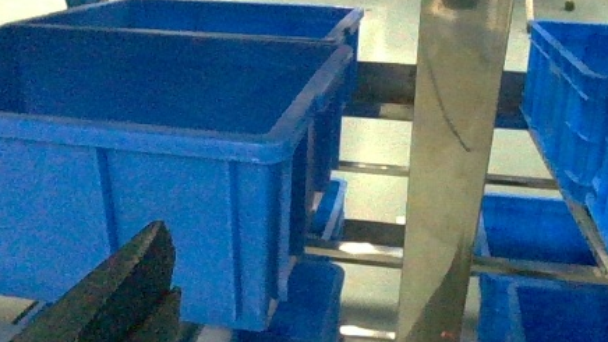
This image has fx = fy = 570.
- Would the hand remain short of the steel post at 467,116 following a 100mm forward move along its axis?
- yes
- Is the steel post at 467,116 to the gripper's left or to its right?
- right
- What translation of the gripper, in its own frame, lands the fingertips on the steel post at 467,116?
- 42mm to the right, 64mm down, 150mm forward
